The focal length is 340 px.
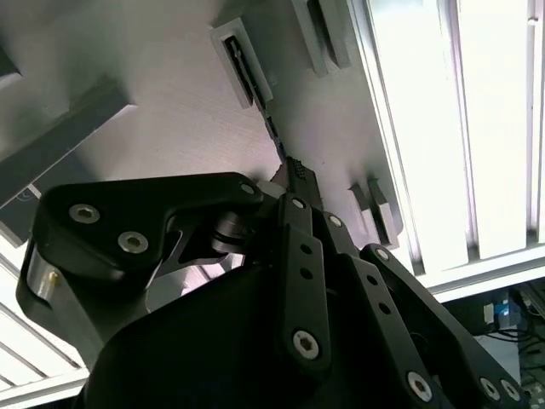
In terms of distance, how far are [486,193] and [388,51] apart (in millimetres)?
114

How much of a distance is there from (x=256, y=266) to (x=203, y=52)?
117 mm

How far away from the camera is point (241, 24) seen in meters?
0.133

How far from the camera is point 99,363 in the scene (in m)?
0.056

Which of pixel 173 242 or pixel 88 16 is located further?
pixel 88 16

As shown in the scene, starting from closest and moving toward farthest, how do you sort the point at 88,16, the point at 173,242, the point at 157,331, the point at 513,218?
the point at 157,331
the point at 173,242
the point at 88,16
the point at 513,218

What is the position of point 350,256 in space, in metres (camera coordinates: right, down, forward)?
(0.024, 0.017, 0.104)

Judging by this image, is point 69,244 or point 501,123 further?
point 501,123

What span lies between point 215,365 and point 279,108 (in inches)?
5.52

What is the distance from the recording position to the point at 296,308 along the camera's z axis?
72 mm

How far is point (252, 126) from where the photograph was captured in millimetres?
182

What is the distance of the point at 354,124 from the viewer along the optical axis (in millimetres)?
182

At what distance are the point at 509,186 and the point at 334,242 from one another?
0.162m

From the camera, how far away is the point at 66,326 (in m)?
0.077

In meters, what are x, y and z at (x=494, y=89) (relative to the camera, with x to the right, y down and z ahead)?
(0.118, -0.059, 0.177)

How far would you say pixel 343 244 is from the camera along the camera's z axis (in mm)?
117

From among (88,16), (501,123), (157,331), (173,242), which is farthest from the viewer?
(501,123)

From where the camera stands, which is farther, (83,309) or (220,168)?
(220,168)

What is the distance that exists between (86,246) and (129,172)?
0.444 feet

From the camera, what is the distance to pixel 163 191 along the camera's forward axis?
0.096 metres

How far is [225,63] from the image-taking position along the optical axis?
0.141 m

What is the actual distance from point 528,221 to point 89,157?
0.929ft

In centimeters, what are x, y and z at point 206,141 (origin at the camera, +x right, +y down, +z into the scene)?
(-3.6, -3.3, 18.6)
